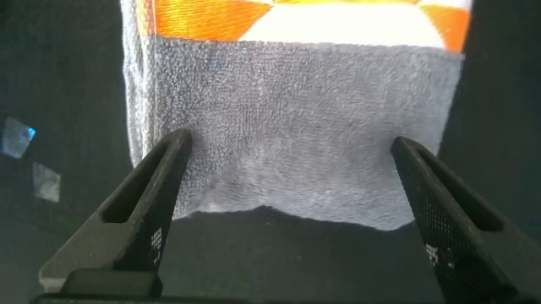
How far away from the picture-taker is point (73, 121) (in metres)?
0.185

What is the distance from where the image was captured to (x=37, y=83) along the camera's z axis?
18.1 cm

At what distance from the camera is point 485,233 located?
7.7 centimetres

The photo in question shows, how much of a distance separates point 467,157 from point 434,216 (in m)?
0.107

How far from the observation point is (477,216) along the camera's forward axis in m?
0.085

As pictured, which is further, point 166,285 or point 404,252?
point 166,285

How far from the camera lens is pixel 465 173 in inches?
6.91

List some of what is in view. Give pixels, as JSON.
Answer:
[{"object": "grey towel", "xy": [296, 135]}]

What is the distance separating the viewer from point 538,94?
0.160 metres

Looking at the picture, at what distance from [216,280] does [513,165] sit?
219mm

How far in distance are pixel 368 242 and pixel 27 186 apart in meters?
0.254

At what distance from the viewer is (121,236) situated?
7.4cm

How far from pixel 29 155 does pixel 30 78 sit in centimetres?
5.6

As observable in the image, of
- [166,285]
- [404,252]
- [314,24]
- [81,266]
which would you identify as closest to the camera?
[81,266]

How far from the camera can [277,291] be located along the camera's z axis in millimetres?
210

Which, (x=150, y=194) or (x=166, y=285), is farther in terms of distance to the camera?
(x=166, y=285)

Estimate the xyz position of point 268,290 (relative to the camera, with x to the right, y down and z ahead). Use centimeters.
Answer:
(0.0, 10.5, 21.1)

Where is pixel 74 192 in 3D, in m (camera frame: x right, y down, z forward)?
(-0.143, 0.028, 0.200)
